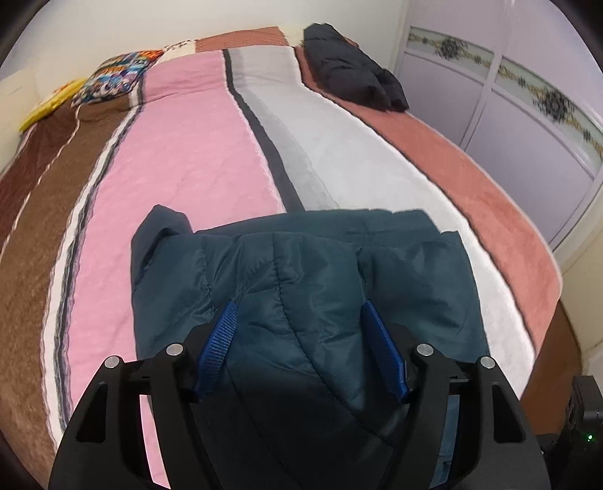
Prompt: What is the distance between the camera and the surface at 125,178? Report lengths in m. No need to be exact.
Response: 0.34 m.

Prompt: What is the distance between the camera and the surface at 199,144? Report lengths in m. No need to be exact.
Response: 0.42 m.

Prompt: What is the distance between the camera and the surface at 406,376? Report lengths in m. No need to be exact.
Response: 0.06 m.

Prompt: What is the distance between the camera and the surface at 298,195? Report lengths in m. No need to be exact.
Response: 0.35 m.

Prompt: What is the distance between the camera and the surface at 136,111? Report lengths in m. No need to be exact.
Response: 0.58 m.

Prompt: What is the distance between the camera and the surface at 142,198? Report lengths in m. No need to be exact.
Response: 0.31 m.

